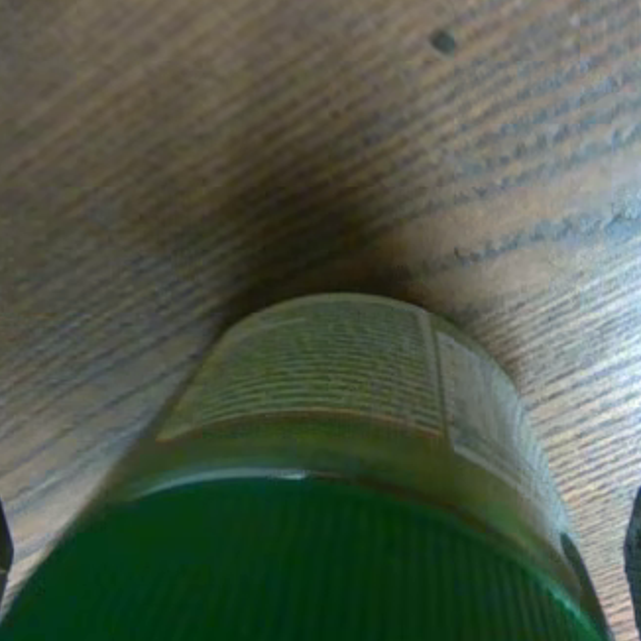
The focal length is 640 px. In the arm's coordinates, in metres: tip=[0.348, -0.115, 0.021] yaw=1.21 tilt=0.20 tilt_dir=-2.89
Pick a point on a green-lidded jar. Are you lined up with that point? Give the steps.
Green-lidded jar: pixel (325, 508)
Where the gripper would land: (341, 423)
Error right in the image ≈ 0.004 m
Error up in the image ≈ 0.025 m (measured in the arm's xy plane; from this camera angle, the point appears below the landing spot)
Image right, in the arm's axes = (cos(yaw), sin(yaw)) = (cos(1.21), sin(1.21)) = (0.353, 0.936)
Image up, in the arm's axes = (-sin(yaw), cos(yaw)) = (-0.936, 0.353)
Move = error right × image right + error up × image up = 0.004 × (0.353, 0.936) + 0.025 × (-0.936, 0.353) = (-0.022, 0.013) m
Goal = tip + move = (0.348, -0.115) + (-0.022, 0.013) = (0.326, -0.102) m
Distance to move = √((-0.022)² + 0.013²) = 0.026 m
Lined up (within 0.02 m)? 0.026 ≥ 0.02, so no
